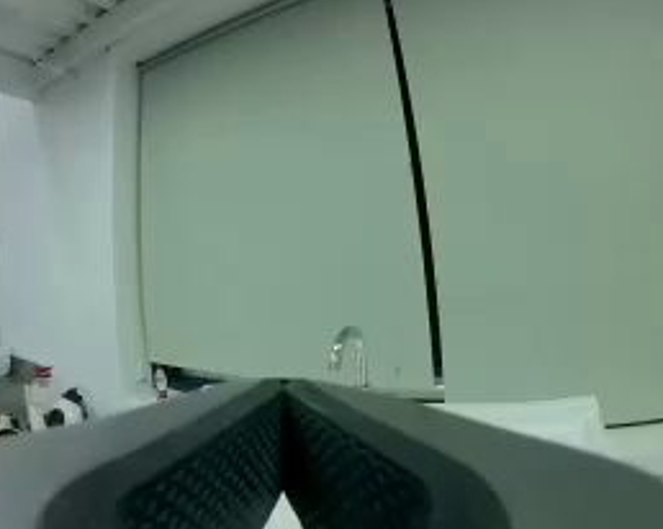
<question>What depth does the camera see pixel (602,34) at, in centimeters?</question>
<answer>Around 119.1 cm</answer>
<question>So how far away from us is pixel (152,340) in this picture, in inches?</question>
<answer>Around 84.1 in</answer>
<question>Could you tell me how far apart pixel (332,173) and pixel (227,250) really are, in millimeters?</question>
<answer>Around 669 mm</answer>
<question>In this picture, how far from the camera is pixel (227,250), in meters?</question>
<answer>Around 1.894 m</answer>
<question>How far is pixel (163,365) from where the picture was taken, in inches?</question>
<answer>Around 83.0 in</answer>
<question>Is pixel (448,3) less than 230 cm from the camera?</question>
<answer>Yes</answer>
